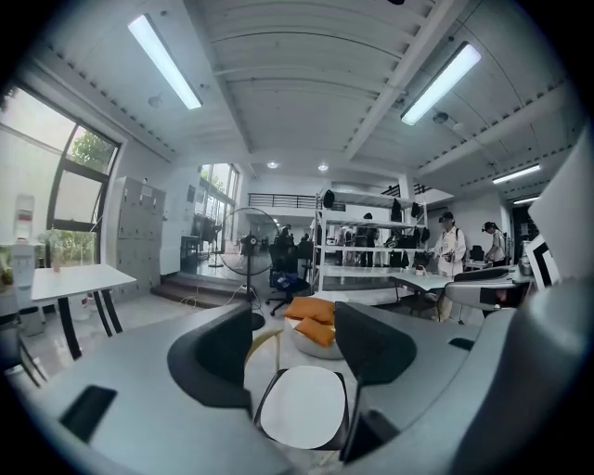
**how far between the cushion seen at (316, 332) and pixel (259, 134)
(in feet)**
10.2 ft.

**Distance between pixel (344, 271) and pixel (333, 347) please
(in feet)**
4.3 ft.

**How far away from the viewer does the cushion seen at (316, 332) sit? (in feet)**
3.7 ft.

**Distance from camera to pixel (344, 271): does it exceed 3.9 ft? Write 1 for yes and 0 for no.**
1

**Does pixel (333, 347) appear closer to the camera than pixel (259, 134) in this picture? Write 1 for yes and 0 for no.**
1

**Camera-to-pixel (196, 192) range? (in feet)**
12.2 ft.

